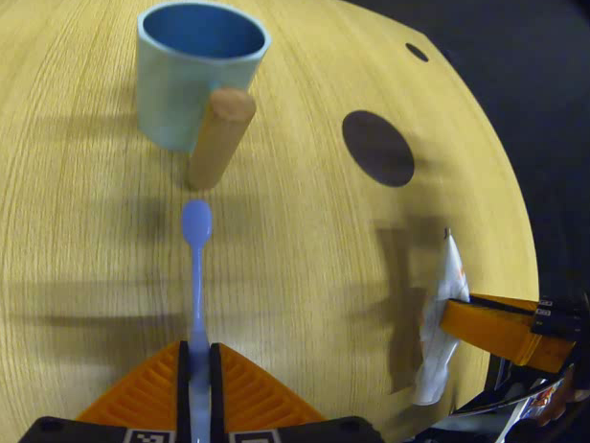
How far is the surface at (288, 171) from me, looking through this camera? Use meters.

0.239 meters

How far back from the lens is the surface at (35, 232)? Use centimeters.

14.2 centimeters

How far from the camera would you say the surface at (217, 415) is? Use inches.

3.2 inches

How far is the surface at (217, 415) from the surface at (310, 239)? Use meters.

0.162 meters

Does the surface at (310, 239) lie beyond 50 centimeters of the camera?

Nope

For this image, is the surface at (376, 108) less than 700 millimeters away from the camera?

Yep

